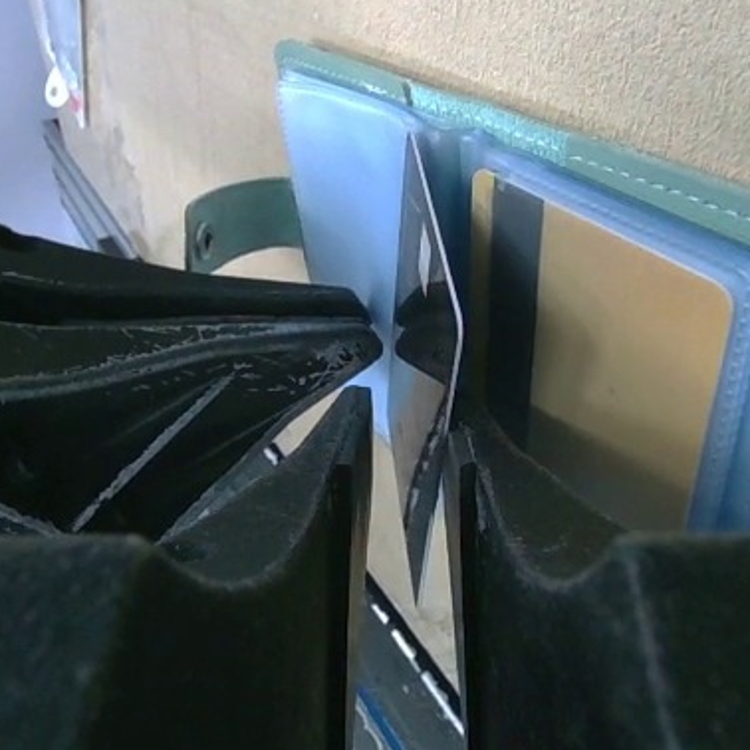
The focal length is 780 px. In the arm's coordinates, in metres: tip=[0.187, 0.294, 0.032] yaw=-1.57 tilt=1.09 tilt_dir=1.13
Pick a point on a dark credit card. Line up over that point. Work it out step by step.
Dark credit card: pixel (435, 330)
Where the gripper would land: (501, 368)
Error right in the picture: about -0.003 m
Error up in the picture: about 0.012 m
Picture right, in the arm's axes = (cos(yaw), sin(yaw)) = (cos(-1.57), sin(-1.57)) = (0.001, -1.000)
Picture up, in the arm's axes = (-sin(yaw), cos(yaw)) = (1.000, 0.001)
Move = error right * picture right + error up * picture up = -0.003 * (0.001, -1.000) + 0.012 * (1.000, 0.001) = (0.012, 0.003) m
Goal = tip + move = (0.187, 0.294) + (0.012, 0.003) = (0.199, 0.297) m
Length of the move = sqrt(0.012^2 + 0.003^2) = 0.012 m
Lined up before the move (within 0.02 m)? 0.012 < 0.02, so yes
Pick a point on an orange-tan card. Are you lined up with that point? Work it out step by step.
Orange-tan card: pixel (618, 346)
Where the gripper would land: (501, 368)
Error right in the picture: about 0.038 m
Error up in the picture: about 0.027 m
Picture right, in the arm's axes = (cos(yaw), sin(yaw)) = (cos(-1.57), sin(-1.57)) = (0.001, -1.000)
Picture up, in the arm's axes = (-sin(yaw), cos(yaw)) = (1.000, 0.001)
Move = error right * picture right + error up * picture up = 0.038 * (0.001, -1.000) + 0.027 * (1.000, 0.001) = (0.027, -0.038) m
Goal = tip + move = (0.187, 0.294) + (0.027, -0.038) = (0.214, 0.256) m
Length of the move = sqrt(0.027^2 + (-0.038)^2) = 0.047 m
Lined up (within 0.02 m)? 0.047 >= 0.02, so no
